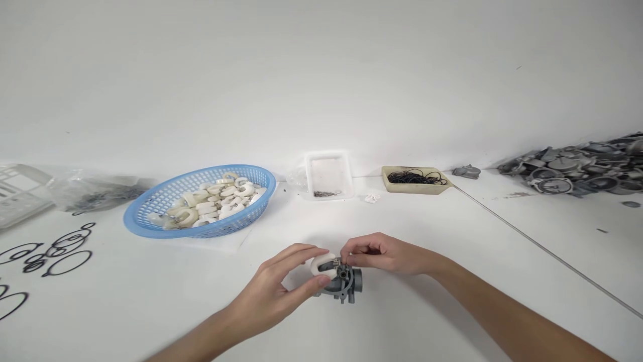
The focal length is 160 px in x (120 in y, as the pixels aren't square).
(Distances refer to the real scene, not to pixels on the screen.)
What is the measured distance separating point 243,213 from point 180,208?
17.4cm

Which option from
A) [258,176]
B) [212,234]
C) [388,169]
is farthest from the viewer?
[388,169]

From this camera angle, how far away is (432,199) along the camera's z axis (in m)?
0.444

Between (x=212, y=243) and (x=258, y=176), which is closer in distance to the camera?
(x=212, y=243)

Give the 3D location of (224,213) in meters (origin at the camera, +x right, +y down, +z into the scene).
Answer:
(-0.205, 0.091, 0.324)

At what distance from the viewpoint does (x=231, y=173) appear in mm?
467

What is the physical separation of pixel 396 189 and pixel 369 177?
11.8 cm

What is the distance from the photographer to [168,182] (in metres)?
0.396

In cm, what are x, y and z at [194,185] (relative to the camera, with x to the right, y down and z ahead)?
(-36.2, 2.1, 43.9)

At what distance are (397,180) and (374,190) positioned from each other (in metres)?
0.085

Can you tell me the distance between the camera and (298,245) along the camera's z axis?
0.776 ft

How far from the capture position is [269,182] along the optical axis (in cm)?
38.2

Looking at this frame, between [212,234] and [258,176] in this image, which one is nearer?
[212,234]

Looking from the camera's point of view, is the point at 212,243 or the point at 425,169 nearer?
the point at 212,243

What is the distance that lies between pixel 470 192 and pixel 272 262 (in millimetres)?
582

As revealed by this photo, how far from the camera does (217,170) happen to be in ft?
1.504

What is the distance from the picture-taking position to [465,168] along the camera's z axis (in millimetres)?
537

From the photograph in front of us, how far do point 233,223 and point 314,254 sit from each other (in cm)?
19.2

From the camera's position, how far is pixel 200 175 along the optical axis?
1.460 ft

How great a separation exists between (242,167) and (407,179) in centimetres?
49.6

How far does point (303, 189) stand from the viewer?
49.2cm

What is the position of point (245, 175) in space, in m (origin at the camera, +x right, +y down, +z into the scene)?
(-0.233, -0.019, 0.465)

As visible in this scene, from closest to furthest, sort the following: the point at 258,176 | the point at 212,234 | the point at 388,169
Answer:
1. the point at 212,234
2. the point at 258,176
3. the point at 388,169
